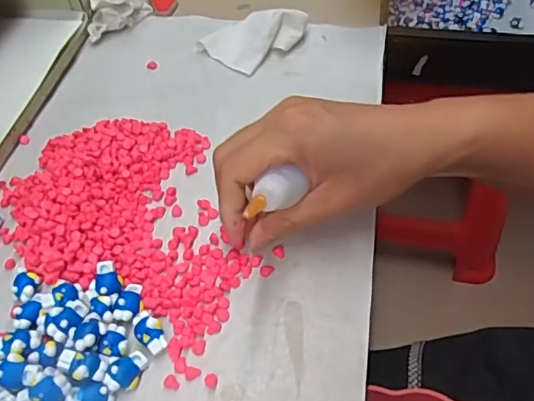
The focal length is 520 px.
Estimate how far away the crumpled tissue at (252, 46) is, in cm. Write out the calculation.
Edges: (217, 61), (307, 14)
Actual size ≈ 7.7 cm
Size in the image = sqrt((307 - 217)^2 + (61 - 14)^2) = 102 px
Distance = focal length * actual size / size in the image = 520 * 7.7 / 102 = 39.3 cm
